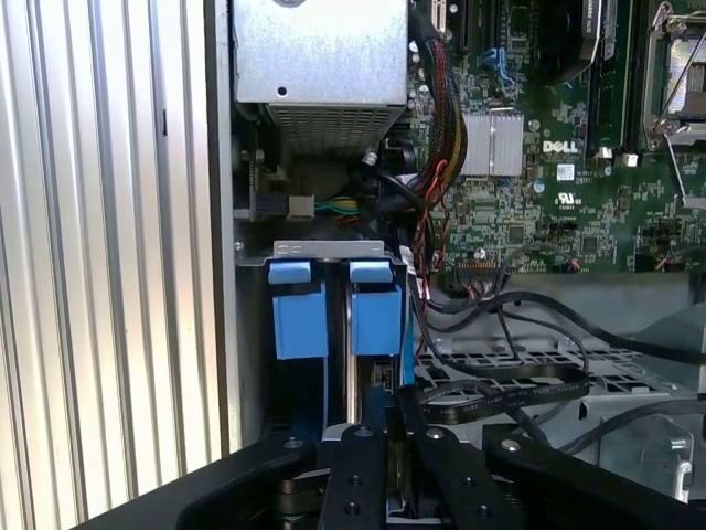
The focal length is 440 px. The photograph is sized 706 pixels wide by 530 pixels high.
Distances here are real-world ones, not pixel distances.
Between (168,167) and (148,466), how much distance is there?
227 mm

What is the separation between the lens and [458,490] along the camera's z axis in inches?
3.12

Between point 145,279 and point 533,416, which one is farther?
point 145,279

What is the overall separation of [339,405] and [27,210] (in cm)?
26.8

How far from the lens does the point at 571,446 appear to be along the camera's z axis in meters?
0.250

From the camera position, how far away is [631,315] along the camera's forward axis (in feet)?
1.158

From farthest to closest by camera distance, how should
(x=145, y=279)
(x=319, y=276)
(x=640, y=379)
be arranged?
(x=145, y=279) > (x=640, y=379) > (x=319, y=276)

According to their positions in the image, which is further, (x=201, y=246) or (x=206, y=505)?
(x=201, y=246)

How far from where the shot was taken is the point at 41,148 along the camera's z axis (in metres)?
0.301

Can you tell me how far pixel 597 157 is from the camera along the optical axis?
1.038 ft

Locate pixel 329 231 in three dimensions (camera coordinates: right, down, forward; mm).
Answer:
(-13, -23, 254)

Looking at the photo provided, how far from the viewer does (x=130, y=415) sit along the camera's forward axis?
1.073 ft

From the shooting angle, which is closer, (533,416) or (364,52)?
(364,52)

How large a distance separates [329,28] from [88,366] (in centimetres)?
29.4

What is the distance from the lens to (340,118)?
18.2 centimetres

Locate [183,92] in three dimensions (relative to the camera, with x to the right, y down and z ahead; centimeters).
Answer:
(-12.0, -12.7, 30.9)

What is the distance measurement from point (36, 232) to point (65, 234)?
0.019m

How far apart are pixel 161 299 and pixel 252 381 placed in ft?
0.473

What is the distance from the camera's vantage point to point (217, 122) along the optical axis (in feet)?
0.502

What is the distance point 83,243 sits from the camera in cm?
31.1

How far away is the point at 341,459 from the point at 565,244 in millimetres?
294

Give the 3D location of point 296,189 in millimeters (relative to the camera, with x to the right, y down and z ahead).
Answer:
(-39, -56, 302)

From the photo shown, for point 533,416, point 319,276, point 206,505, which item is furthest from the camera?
point 533,416
